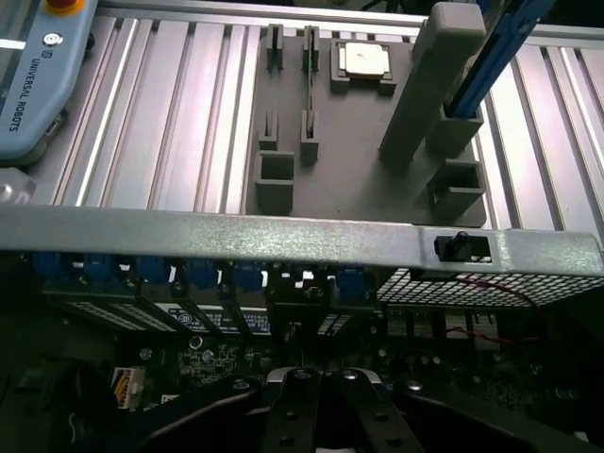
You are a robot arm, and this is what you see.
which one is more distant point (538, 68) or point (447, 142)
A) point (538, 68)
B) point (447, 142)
A
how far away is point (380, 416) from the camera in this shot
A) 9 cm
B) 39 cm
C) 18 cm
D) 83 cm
A
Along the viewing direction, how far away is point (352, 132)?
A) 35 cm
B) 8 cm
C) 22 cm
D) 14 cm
A
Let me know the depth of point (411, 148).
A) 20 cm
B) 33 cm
B
